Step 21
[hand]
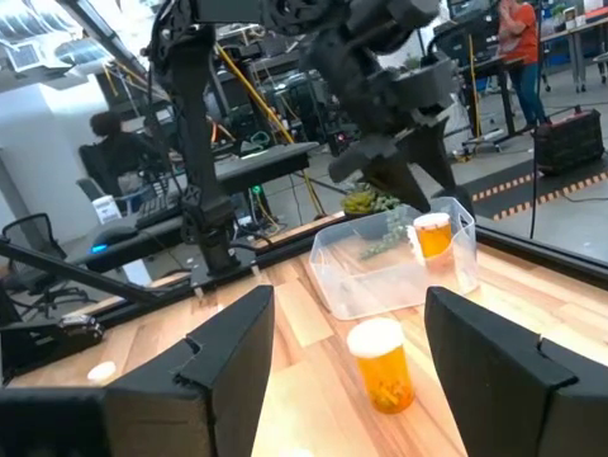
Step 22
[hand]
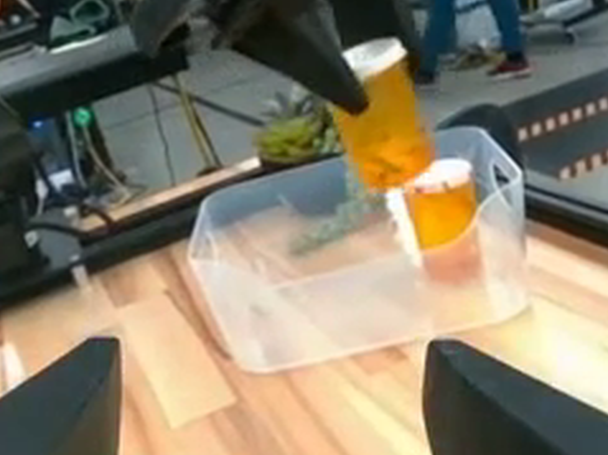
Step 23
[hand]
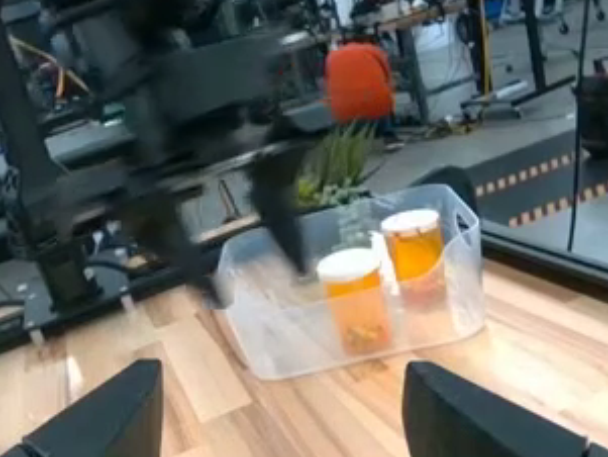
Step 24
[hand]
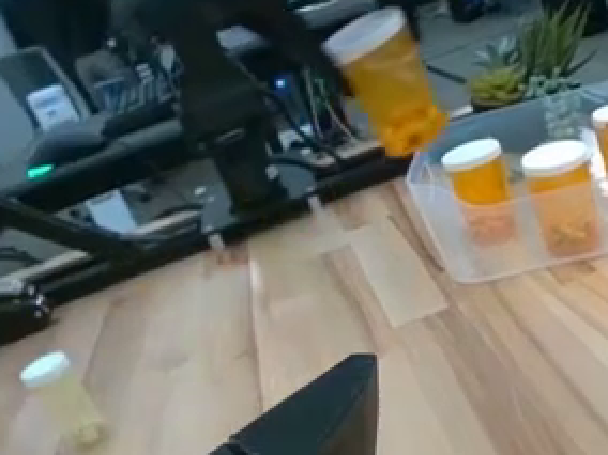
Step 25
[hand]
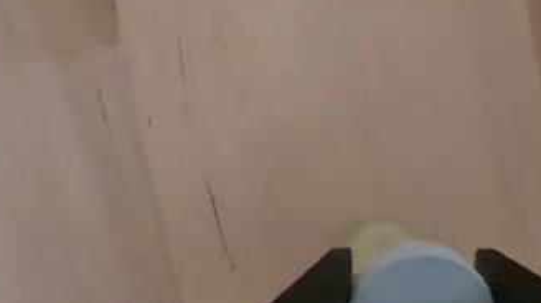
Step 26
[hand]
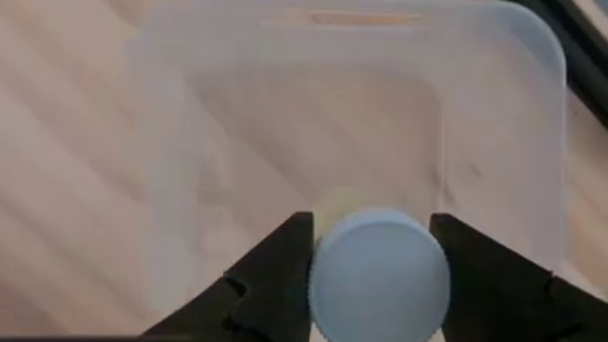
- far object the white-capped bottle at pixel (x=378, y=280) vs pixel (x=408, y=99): pixel (x=408, y=99)
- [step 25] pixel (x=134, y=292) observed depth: 15.4 centimetres
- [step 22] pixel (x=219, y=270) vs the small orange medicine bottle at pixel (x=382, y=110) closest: the small orange medicine bottle at pixel (x=382, y=110)
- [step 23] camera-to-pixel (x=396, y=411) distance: 42.4 centimetres
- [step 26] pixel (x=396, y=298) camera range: 8.8 centimetres
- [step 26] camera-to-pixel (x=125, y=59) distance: 22.4 centimetres
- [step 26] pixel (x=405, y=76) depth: 23.7 centimetres
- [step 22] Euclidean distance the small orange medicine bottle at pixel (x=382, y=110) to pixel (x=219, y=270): 14.3 centimetres
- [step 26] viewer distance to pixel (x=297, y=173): 23.5 centimetres
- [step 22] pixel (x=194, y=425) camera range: 47.2 centimetres
